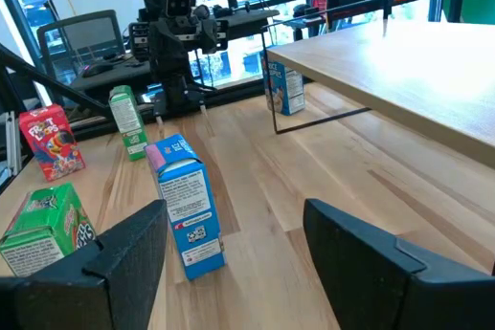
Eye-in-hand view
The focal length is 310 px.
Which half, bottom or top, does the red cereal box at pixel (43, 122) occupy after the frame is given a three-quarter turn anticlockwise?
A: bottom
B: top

B

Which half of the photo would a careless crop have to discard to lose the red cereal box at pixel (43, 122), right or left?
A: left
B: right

A

